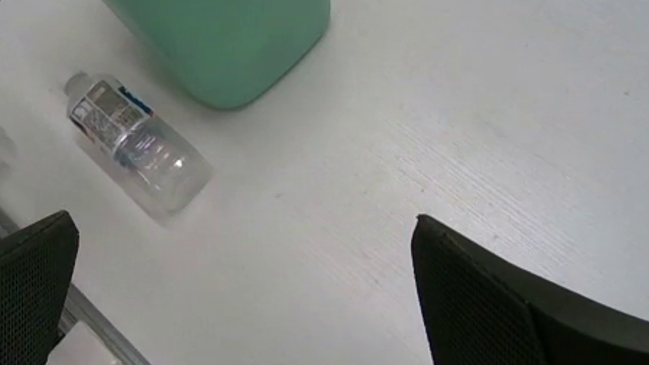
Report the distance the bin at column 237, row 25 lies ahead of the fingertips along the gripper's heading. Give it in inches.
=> 11.6 inches
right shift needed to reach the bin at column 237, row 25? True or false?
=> false
